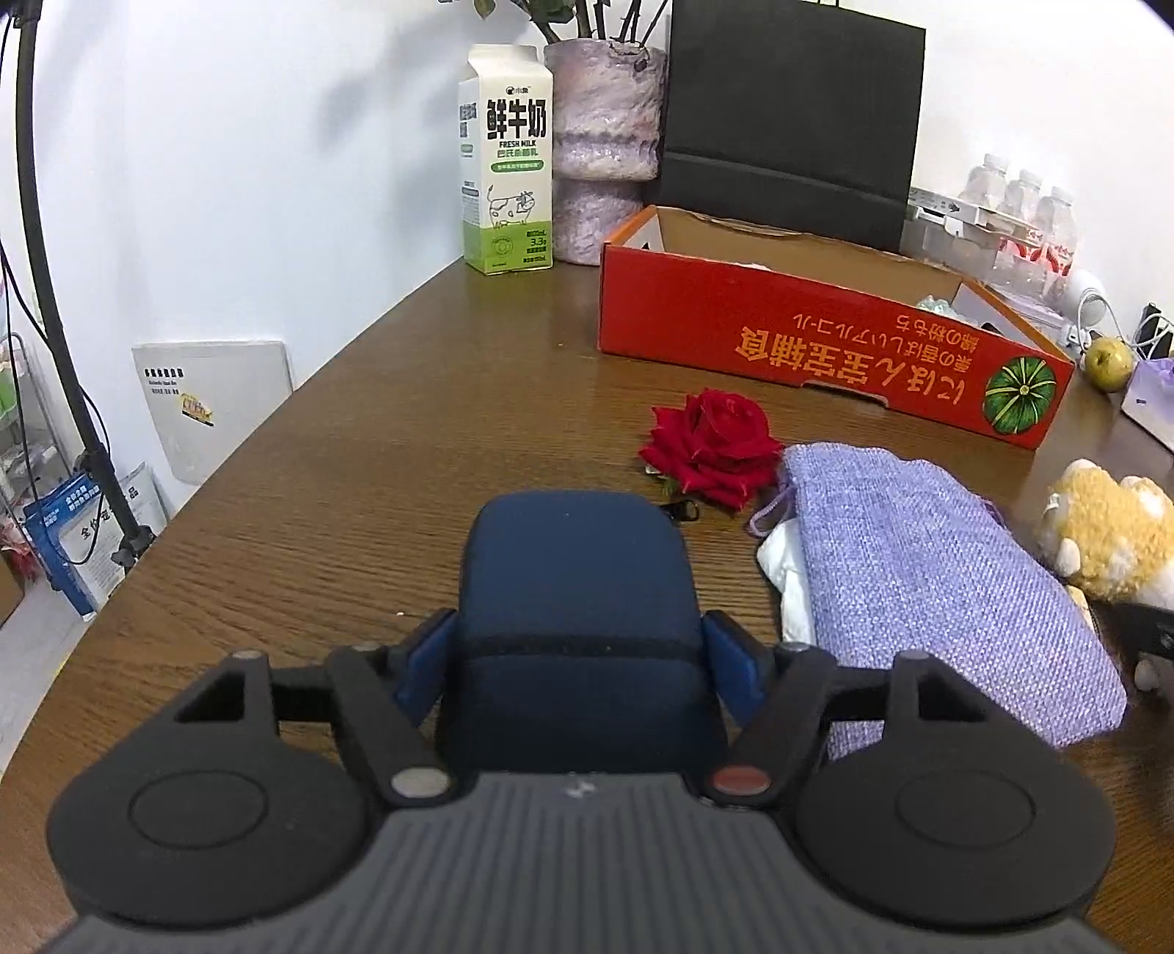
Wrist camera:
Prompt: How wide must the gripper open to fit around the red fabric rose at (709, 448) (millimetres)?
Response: 55 mm.

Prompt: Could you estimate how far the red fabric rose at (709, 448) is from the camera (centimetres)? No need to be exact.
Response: 21 cm.

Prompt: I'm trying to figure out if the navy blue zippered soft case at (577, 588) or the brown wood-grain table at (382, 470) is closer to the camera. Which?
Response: The navy blue zippered soft case.

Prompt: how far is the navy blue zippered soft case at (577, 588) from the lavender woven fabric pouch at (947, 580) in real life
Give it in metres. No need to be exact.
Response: 0.12 m.

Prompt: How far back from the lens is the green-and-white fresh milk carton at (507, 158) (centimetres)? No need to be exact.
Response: 43 cm.

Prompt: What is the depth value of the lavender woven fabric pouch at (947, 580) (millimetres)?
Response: 143 mm.

